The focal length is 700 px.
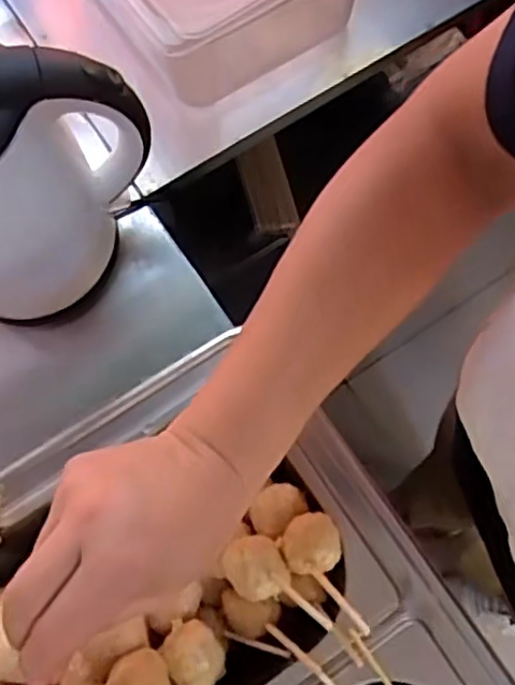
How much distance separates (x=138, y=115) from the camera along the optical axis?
50.4 cm

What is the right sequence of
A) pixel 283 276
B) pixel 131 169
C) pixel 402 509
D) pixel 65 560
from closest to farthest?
pixel 65 560 → pixel 283 276 → pixel 131 169 → pixel 402 509

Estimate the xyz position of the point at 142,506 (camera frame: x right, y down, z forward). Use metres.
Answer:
(-0.051, 0.071, 0.316)

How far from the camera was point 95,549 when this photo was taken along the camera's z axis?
304mm

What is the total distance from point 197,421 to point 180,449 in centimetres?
1.7

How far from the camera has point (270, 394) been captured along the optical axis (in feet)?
1.17

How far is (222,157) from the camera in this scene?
2.306 ft

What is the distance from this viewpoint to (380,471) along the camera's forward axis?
4.717 feet

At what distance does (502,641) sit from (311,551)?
1017 millimetres

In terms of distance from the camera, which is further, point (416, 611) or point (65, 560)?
point (416, 611)

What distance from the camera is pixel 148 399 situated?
0.45 m

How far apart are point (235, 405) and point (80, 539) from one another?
0.315ft

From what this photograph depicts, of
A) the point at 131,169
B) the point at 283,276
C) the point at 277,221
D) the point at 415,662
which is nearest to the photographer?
the point at 283,276

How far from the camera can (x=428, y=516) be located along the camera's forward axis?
121.3 centimetres

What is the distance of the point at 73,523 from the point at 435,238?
0.22 metres

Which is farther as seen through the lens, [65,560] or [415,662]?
[415,662]

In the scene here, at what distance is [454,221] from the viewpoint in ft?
1.16

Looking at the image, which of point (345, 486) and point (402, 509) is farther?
point (402, 509)

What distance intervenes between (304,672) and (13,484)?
20.0 cm

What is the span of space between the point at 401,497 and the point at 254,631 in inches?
34.87

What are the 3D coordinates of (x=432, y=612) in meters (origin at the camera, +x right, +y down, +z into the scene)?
(0.099, 0.152, 0.424)

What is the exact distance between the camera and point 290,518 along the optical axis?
42.7cm

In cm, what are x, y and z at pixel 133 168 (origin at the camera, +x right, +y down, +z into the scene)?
(-10.3, -14.5, 56.8)
